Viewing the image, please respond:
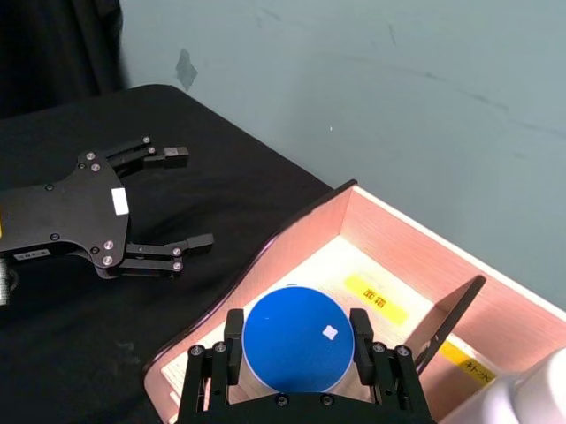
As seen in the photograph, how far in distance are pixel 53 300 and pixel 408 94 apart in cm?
40.0

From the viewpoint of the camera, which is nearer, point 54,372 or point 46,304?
point 54,372

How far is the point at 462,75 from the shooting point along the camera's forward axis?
31.0 cm

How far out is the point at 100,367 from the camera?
0.282 meters

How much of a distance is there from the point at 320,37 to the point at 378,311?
0.311 meters

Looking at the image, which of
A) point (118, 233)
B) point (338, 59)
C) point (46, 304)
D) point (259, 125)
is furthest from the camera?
point (259, 125)

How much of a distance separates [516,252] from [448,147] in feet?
0.410

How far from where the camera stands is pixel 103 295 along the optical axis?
1.089 feet

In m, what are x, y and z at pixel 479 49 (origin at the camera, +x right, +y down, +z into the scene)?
(0.168, -0.138, 0.291)

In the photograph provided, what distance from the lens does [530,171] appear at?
306 millimetres

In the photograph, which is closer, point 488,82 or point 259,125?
point 488,82

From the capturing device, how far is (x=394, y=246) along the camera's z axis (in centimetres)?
25.8

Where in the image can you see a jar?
(297,337)

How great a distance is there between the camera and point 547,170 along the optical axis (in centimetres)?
29.5

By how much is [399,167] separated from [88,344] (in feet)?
1.178

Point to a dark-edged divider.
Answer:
(446, 314)

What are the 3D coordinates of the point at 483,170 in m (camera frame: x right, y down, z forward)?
(0.195, -0.041, 0.333)

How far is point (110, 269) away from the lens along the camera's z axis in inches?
8.50

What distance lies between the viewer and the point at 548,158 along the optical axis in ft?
0.955
